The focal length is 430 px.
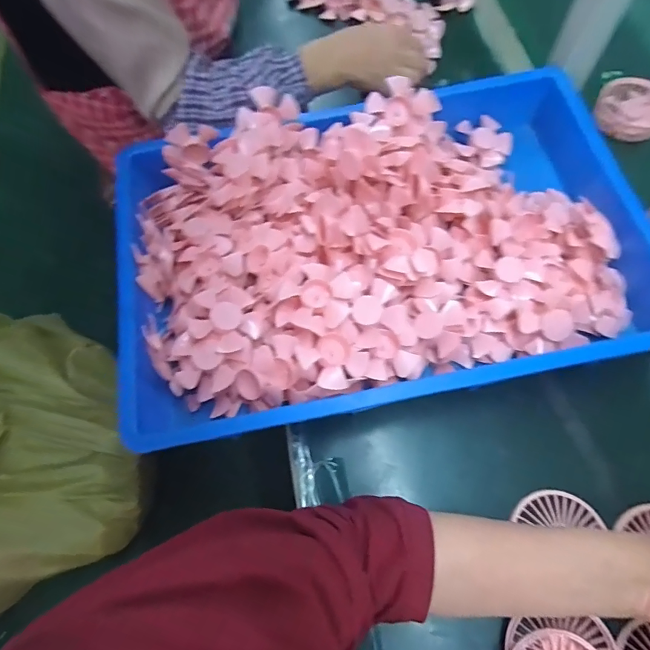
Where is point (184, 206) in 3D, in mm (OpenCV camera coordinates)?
(-169, -141, 518)

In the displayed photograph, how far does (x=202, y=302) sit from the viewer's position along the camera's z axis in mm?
448

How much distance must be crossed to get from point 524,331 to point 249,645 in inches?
14.76

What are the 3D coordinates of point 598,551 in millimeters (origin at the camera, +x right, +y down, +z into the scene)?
(186, 154, 287)

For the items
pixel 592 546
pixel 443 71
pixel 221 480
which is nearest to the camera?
pixel 592 546

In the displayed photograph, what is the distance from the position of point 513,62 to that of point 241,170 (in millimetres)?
472

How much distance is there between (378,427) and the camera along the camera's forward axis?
0.465 meters

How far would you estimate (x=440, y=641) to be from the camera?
0.371m

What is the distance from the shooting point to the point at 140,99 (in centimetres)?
54.8

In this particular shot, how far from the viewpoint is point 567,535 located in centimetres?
29.9

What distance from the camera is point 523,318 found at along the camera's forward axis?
44.0cm

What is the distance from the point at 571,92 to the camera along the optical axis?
543mm

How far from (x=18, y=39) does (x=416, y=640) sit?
0.835 metres

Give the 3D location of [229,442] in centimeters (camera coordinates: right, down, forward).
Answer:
(-23.2, 28.7, 103.0)

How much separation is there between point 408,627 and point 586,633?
150 millimetres

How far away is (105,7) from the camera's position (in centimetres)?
46.0

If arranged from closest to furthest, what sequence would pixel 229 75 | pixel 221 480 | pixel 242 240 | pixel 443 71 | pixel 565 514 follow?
pixel 565 514 < pixel 242 240 < pixel 229 75 < pixel 443 71 < pixel 221 480

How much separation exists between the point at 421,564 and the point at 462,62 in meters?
0.684

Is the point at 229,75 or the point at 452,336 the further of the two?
the point at 229,75

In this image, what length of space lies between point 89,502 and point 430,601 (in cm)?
86.5

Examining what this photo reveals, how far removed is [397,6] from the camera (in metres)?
0.687

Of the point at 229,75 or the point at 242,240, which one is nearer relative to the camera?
the point at 242,240

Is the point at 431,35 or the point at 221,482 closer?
the point at 431,35
